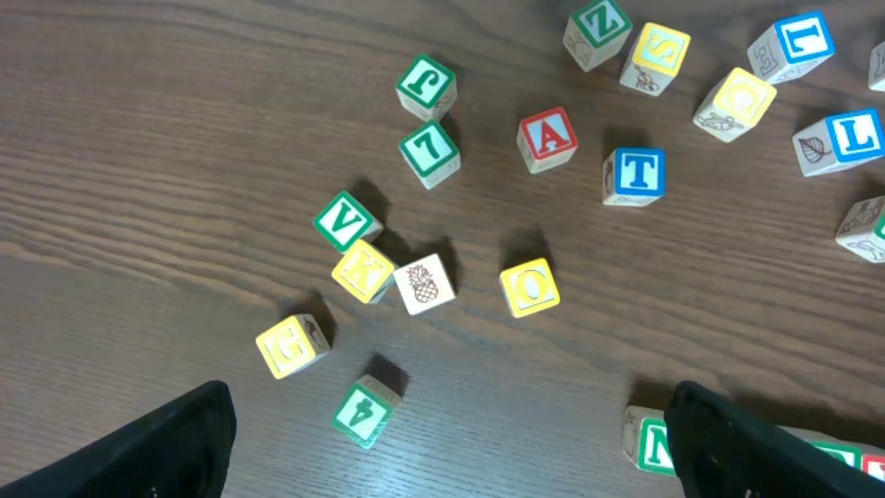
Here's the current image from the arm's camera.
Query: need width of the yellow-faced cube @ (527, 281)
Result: 0.031 meters
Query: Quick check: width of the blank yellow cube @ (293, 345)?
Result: 0.037 meters, roughly.
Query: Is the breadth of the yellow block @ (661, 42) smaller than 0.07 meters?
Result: yes
